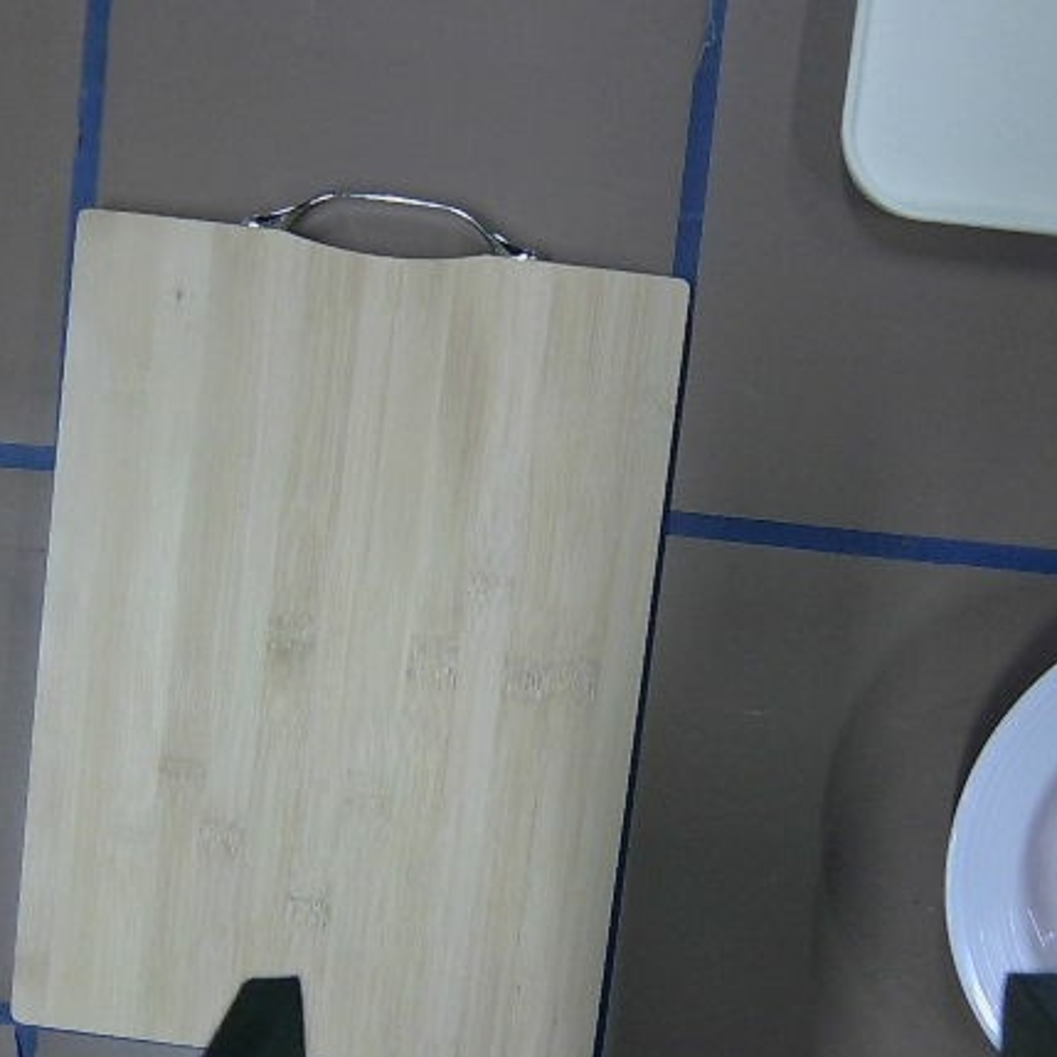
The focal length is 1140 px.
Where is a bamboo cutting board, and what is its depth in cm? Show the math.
Location: (358, 481)
Edges: (45, 616), (637, 686)
Span in the image = √((637 - 45)² + (686 - 616)²) = 596 px
Real span ≈ 24.2 cm
Distance from the camera = focal length × real span / span in the image = 1140 × 24.2 / 596 = 46.3 cm
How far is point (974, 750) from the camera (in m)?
0.474
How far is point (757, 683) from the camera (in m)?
0.472
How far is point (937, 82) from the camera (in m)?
0.444
